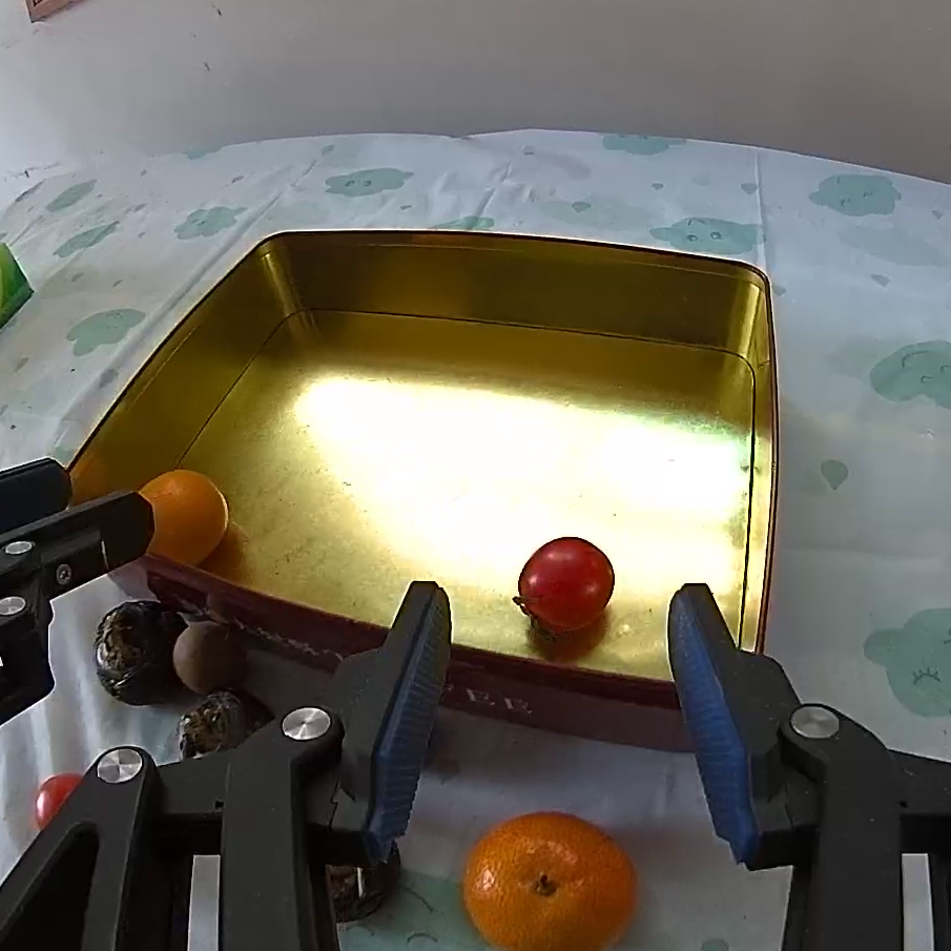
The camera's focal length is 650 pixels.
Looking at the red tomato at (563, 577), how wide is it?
It measures about 2.9 centimeters.
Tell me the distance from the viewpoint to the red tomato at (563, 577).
It's 18.5 centimeters away.
